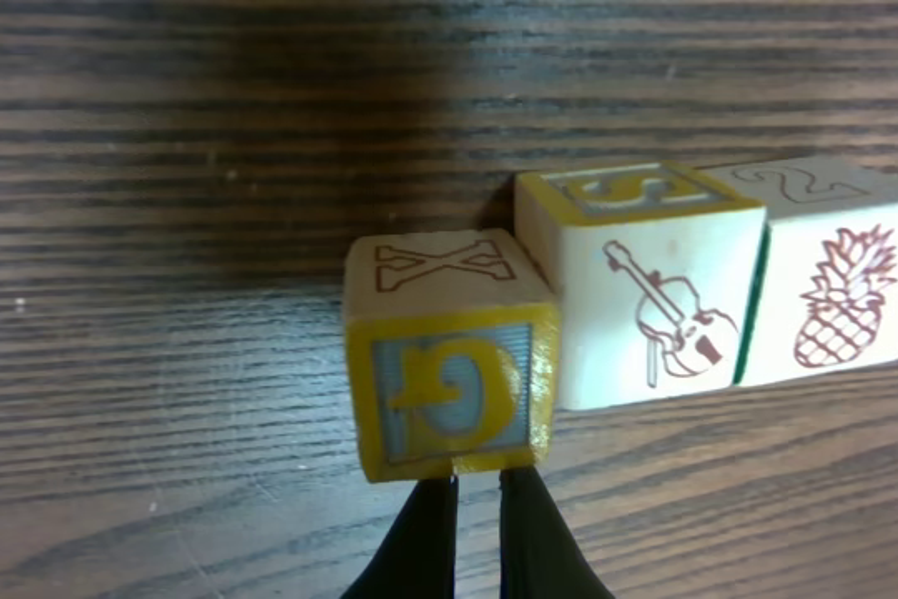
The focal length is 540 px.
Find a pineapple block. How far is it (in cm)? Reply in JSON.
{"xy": [843, 273], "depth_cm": 8.0}
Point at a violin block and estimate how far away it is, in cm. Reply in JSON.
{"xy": [652, 292], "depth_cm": 7.7}
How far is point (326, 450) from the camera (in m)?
0.116
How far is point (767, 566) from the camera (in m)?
0.164
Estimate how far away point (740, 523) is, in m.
0.152
